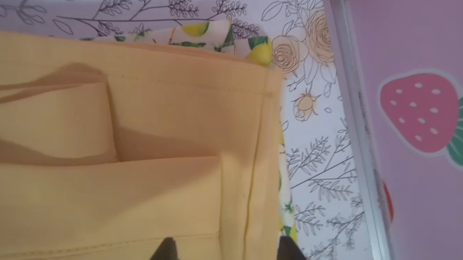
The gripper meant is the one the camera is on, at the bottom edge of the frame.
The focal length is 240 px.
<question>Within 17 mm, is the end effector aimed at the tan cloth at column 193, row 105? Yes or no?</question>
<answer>No</answer>
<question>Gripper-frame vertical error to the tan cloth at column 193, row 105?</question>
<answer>Up by 37 mm</answer>
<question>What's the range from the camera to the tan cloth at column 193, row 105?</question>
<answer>128 mm</answer>
